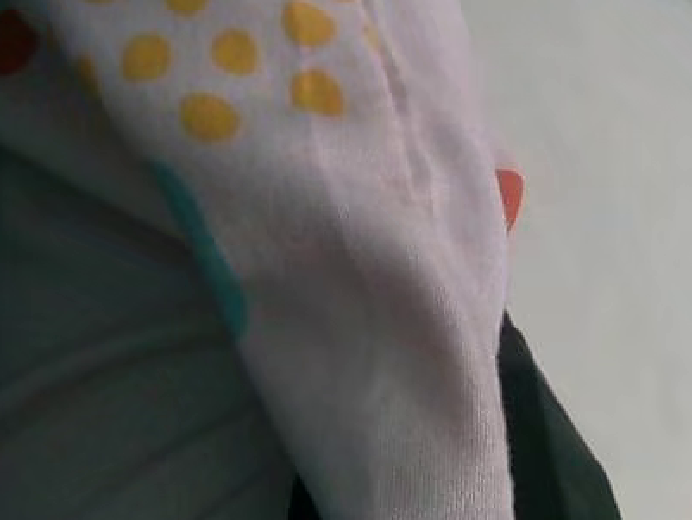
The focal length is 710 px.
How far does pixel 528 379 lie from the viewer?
0.065 m

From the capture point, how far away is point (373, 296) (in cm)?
6.4

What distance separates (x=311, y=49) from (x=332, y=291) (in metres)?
0.025

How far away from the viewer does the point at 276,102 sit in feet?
0.221

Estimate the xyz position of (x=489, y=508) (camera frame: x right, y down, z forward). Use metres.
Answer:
(0.012, 0.021, 0.061)

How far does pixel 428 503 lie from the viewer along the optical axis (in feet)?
0.201

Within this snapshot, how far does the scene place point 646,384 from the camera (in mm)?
662

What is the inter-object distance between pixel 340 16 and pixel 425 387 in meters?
0.040

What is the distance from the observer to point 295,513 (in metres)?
0.066

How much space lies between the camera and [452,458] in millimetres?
62

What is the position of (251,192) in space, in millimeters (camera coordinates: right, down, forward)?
(-9, -6, 65)

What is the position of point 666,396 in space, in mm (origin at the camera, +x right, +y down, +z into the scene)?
(311, 132, 673)

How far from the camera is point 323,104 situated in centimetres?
6.9

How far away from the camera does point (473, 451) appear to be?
2.43 inches

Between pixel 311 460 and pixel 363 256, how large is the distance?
0.76 inches
